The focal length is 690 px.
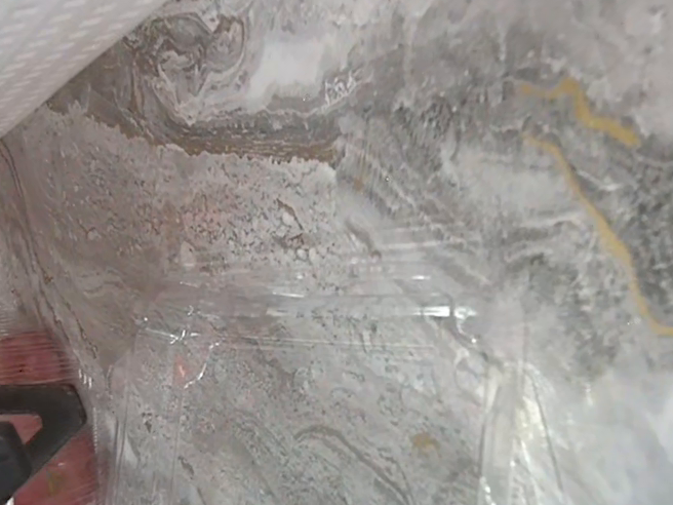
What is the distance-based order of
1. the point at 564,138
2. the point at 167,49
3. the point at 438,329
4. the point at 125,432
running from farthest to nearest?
the point at 125,432
the point at 167,49
the point at 438,329
the point at 564,138

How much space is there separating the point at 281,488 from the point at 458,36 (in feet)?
0.469

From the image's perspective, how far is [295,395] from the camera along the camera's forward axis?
217 mm

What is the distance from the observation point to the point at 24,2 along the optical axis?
0.612 feet

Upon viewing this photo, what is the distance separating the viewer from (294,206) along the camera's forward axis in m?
0.208

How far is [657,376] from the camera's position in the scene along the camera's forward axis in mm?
134

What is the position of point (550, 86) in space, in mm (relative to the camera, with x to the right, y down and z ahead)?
(43, -30, 146)

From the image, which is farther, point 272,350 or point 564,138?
point 272,350

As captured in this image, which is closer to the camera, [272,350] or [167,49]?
[272,350]

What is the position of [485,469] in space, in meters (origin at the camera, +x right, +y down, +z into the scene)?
(0.036, 0.049, 0.164)

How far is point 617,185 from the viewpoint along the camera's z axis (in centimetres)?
13.7

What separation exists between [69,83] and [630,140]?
0.839ft

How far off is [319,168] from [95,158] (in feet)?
0.478

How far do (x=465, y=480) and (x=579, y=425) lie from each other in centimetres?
3.5

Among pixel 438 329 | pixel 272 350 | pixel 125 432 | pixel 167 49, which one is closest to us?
pixel 438 329

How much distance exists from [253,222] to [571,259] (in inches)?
4.30

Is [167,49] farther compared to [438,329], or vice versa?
[167,49]

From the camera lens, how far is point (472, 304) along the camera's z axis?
164 millimetres

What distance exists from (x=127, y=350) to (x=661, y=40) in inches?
9.47

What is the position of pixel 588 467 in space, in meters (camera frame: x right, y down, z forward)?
(0.053, 0.043, 0.145)

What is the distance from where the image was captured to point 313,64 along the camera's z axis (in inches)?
7.75

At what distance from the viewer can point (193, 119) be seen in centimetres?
24.4

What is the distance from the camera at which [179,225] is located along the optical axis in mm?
259
